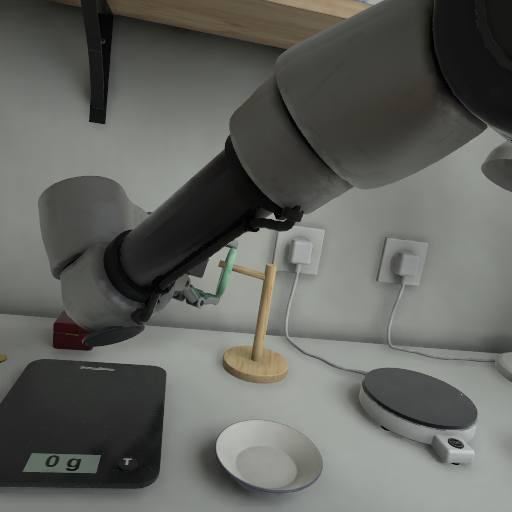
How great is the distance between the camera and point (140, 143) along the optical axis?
0.71 metres

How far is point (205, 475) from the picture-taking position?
0.44m

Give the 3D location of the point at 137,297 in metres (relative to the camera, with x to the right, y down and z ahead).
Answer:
(-0.093, 0.033, 0.354)

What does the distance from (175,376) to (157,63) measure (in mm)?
467

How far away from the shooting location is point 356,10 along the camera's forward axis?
52.5 cm

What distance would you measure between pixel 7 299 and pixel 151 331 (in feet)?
0.79

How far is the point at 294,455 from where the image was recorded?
0.47 m

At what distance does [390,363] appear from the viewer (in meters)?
0.77

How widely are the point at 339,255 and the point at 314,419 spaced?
1.081ft

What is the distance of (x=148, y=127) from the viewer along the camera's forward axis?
70.7 cm

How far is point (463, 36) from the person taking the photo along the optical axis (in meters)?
0.17

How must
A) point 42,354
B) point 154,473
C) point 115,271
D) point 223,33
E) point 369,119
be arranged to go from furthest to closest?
point 223,33
point 42,354
point 154,473
point 115,271
point 369,119

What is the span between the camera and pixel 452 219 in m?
0.83

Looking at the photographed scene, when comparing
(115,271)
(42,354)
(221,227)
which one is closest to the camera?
(221,227)

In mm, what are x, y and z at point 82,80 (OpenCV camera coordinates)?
(-261, -264, 677)

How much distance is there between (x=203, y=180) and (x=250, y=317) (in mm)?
546

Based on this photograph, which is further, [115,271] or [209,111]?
[209,111]

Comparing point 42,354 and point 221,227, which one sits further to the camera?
point 42,354

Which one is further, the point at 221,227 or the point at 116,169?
the point at 116,169

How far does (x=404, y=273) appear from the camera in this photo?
0.80 meters

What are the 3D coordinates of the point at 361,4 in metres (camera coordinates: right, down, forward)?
(0.123, -0.293, 0.524)

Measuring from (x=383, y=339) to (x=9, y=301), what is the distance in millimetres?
667

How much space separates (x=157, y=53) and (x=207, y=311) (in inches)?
16.77
